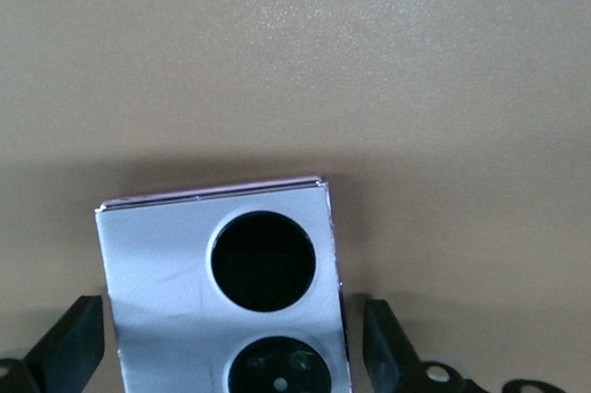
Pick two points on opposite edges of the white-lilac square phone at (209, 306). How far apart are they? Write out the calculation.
Actual size ≈ 6.8 cm
Edges: (113, 317), (339, 292)
Size in pixels = sqrt((339 - 113)^2 + (317 - 292)^2) = 227 px
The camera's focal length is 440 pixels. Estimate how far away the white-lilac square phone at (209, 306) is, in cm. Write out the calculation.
Distance from the camera = focal length * actual size / size in pixels = 440 * 6.8 / 227 = 13.2 cm
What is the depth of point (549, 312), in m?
0.14
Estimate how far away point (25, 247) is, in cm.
15.0
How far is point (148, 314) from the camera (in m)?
0.13
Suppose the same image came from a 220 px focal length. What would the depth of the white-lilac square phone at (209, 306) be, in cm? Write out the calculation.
Distance from the camera = focal length * actual size / size in pixels = 220 * 6.8 / 227 = 6.6 cm
